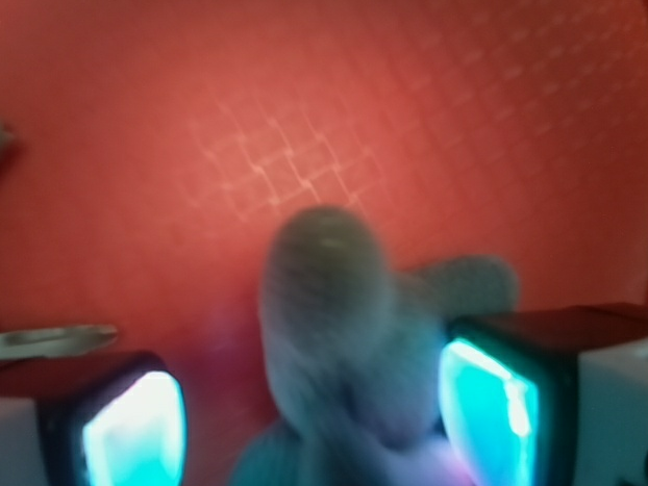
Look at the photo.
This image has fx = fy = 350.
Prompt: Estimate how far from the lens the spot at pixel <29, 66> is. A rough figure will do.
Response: 8 cm.

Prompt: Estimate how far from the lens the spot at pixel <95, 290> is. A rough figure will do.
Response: 8 cm.

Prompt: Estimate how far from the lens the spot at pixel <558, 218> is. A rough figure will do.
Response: 10 cm.

